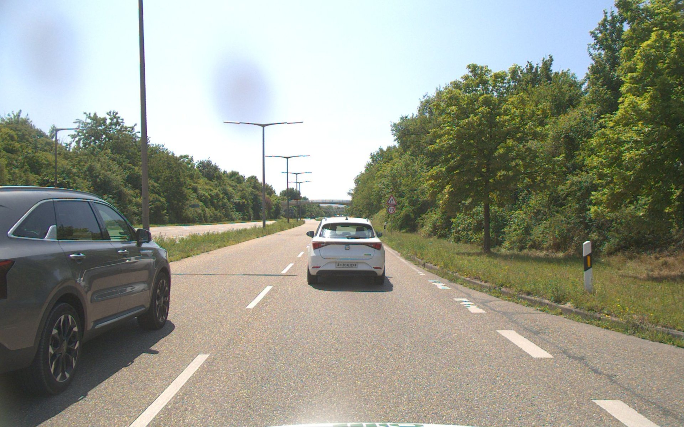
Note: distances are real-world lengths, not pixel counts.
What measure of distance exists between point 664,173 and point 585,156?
956cm

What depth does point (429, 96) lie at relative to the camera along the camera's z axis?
5819 centimetres

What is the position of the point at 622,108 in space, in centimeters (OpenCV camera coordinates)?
(671, -237, 1405)

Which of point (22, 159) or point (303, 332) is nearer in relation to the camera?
point (303, 332)

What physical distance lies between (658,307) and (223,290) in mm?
7809

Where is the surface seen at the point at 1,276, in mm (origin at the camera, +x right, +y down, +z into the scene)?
(-2386, 437, 3961)

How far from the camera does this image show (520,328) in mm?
7956

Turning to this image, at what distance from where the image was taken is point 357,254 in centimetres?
1156

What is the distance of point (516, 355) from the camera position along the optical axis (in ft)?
21.0

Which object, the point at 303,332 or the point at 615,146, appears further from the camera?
the point at 615,146

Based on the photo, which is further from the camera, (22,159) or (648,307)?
(22,159)

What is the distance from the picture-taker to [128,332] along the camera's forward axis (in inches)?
265

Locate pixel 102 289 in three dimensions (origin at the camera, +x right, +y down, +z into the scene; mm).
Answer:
(-2407, 743, 5639)

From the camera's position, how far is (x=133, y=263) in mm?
6604

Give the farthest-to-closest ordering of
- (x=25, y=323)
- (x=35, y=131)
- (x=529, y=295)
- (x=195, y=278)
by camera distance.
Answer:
(x=35, y=131)
(x=195, y=278)
(x=529, y=295)
(x=25, y=323)

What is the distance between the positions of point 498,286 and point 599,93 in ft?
57.1

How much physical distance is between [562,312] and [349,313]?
3444 mm

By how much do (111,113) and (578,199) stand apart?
72.0 meters

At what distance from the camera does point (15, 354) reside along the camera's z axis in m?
4.10

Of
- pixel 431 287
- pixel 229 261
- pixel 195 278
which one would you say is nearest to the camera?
pixel 431 287

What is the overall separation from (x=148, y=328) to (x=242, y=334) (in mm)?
1149

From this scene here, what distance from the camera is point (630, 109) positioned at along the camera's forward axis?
13.3 meters

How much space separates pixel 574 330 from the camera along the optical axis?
781cm
